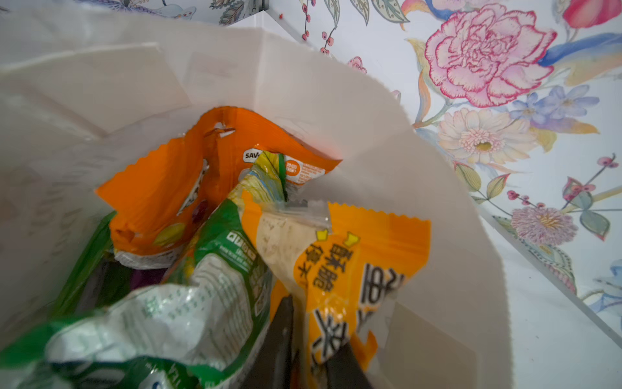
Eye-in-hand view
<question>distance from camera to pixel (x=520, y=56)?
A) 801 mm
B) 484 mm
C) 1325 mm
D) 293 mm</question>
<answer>D</answer>
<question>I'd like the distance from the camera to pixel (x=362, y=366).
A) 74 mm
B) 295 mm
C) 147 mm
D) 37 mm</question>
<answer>A</answer>
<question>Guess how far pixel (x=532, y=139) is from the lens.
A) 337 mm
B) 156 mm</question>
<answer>A</answer>
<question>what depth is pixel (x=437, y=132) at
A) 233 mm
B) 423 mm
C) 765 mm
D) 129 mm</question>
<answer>B</answer>
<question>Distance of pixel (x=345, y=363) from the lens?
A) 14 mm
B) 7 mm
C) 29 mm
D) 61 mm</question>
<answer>D</answer>
